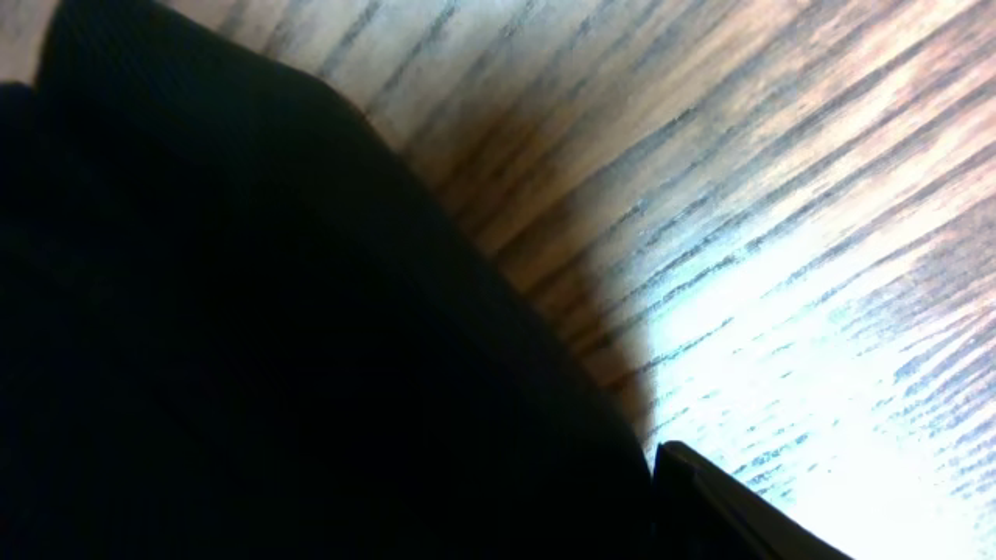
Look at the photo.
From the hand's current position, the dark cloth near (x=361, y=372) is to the left.
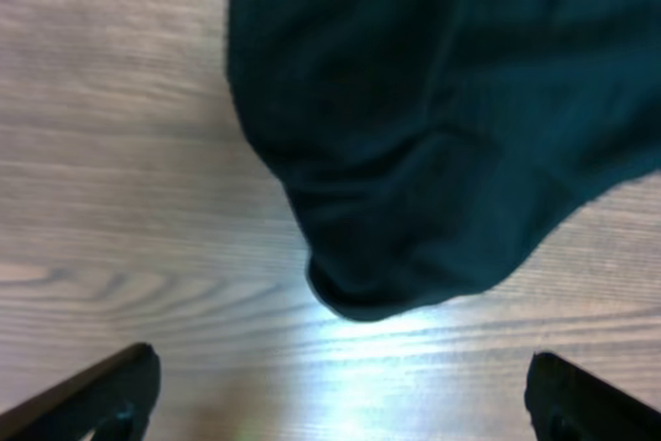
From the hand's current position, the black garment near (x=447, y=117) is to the right.
